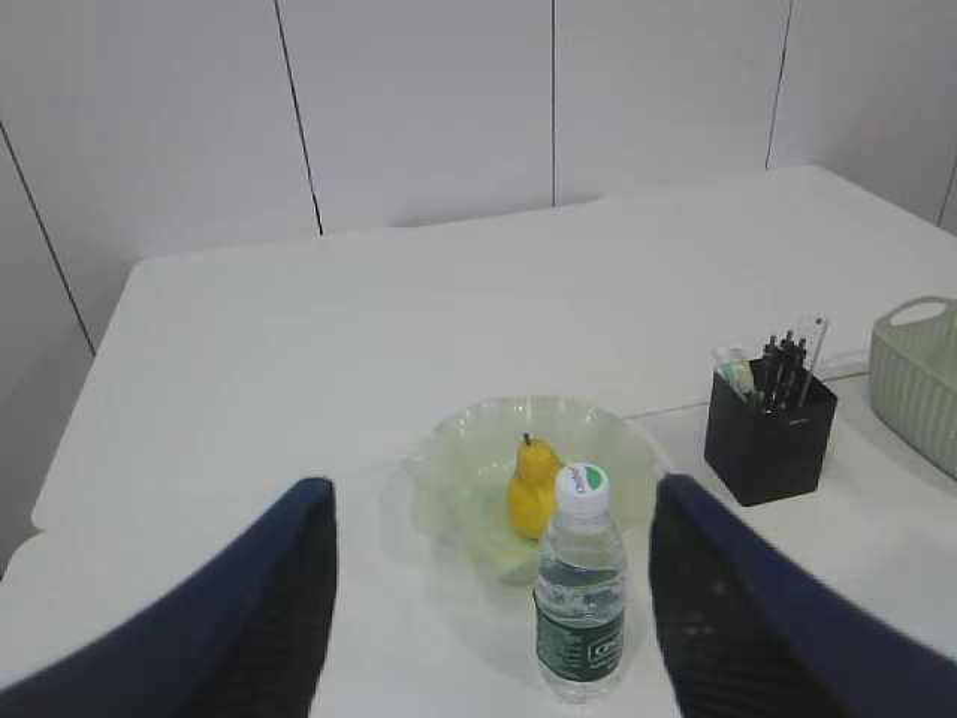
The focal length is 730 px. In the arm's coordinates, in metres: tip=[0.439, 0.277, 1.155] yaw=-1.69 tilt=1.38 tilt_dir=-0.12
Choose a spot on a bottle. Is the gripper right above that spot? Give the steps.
Bottle: at (580, 591)
Spot straight below the gripper: below the image
Error right in the image ~ 0.055 m
Error up in the image ~ 0.215 m
Image right, in the arm's axes = (cos(yaw), sin(yaw)) = (cos(-1.69), sin(-1.69)) = (-0.119, -0.993)
Image up, in the arm's axes = (-sin(yaw), cos(yaw)) = (0.993, -0.119)
Move = error right * image right + error up * image up = 0.055 * (-0.119, -0.993) + 0.215 * (0.993, -0.119) = (0.207, -0.080) m
Target = tip + move = (0.439, 0.277) + (0.207, -0.080) = (0.646, 0.197) m
Distance to move = sqrt(0.207**2 + (-0.080)**2) = 0.222 m
Lined up (within 0.02 m)? 0.222 >= 0.02, so no
